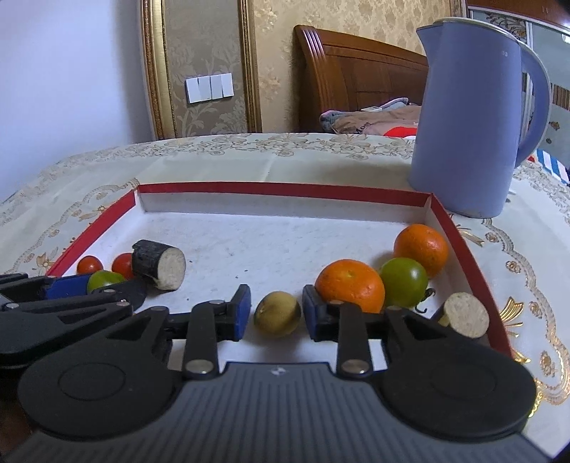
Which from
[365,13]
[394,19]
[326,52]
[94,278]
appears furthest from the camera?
[394,19]

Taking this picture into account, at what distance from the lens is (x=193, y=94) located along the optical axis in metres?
0.814

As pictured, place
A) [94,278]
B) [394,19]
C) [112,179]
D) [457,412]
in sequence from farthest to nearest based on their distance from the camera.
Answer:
1. [394,19]
2. [112,179]
3. [94,278]
4. [457,412]

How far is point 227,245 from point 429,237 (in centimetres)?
16.7

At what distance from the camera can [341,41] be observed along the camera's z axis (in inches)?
40.83

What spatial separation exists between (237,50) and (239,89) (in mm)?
159

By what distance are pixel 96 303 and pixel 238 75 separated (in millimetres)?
981

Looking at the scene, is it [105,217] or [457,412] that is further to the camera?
[105,217]

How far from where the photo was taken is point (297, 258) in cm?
21.3

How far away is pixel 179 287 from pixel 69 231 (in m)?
0.215

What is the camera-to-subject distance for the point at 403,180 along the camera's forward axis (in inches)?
13.32

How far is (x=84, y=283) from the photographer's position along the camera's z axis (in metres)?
0.157

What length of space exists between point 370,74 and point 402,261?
136.9 cm

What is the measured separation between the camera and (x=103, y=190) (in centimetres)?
37.0

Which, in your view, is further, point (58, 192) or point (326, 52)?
point (326, 52)

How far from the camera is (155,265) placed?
0.568 ft

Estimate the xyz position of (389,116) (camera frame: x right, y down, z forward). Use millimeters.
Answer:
(504, -490, 1052)

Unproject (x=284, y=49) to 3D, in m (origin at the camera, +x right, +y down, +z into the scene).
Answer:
(0.028, -0.757, 0.966)

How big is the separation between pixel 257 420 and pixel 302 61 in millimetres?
1277

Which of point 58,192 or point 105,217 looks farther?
point 58,192

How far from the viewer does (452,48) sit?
0.644 feet

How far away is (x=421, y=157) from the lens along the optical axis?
29.5 cm

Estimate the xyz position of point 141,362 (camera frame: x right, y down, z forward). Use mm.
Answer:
(-33, 34, 53)
